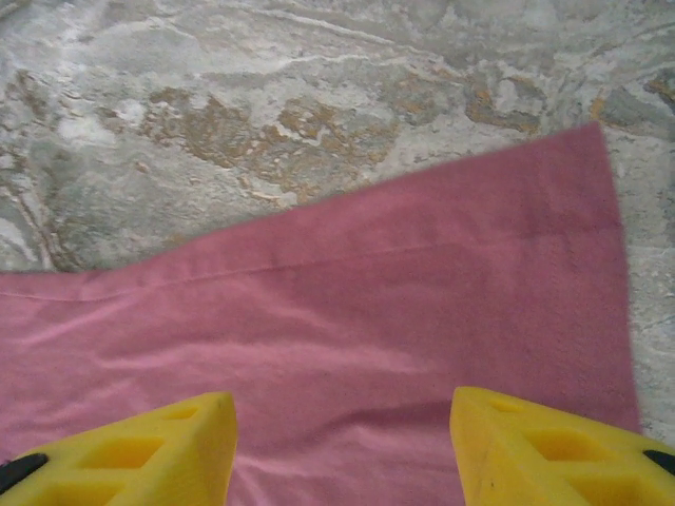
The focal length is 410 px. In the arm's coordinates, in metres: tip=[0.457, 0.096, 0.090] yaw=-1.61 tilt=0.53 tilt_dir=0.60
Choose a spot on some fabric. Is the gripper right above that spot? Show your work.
Fabric: pixel (343, 313)
Where the gripper would land: (402, 339)
Error right in the picture ≈ -0.024 m
Error up in the picture ≈ 0.009 m
Picture right, in the arm's axes = (cos(yaw), sin(yaw)) = (cos(-1.61), sin(-1.61)) = (-0.039, -0.999)
Picture up, in the arm's axes = (-sin(yaw), cos(yaw)) = (0.999, -0.039)
Move = error right * picture right + error up * picture up = -0.024 * (-0.039, -0.999) + 0.009 * (0.999, -0.039) = (0.010, 0.024) m
New position = tip + move = (0.457, 0.096) + (0.010, 0.024) = (0.467, 0.120) m
Length of the move = sqrt(0.010^2 + 0.024^2) = 0.026 m
Lined up (within 0.02 m)? 0.026 >= 0.02, so no
